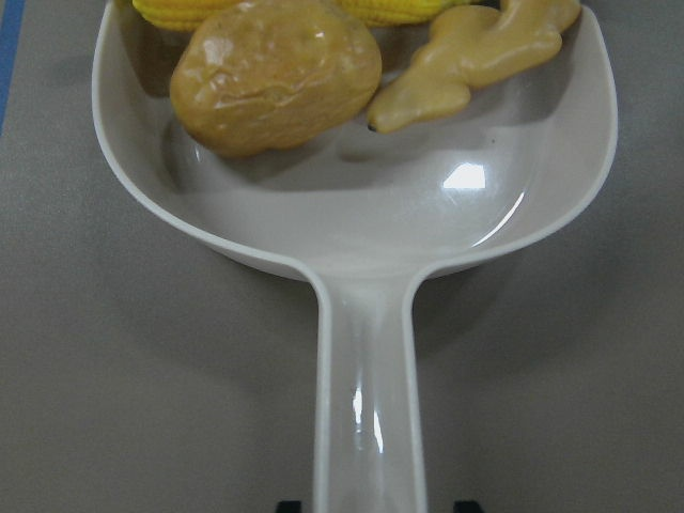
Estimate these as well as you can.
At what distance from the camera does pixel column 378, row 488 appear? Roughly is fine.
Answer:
Estimated at 15 centimetres.
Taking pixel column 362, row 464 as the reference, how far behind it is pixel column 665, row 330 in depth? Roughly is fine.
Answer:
8 centimetres, approximately.
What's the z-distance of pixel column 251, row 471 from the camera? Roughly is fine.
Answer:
21 centimetres.
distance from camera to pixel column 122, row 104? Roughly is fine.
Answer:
Around 21 centimetres.
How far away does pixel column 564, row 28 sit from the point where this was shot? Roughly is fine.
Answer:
Looks like 23 centimetres.
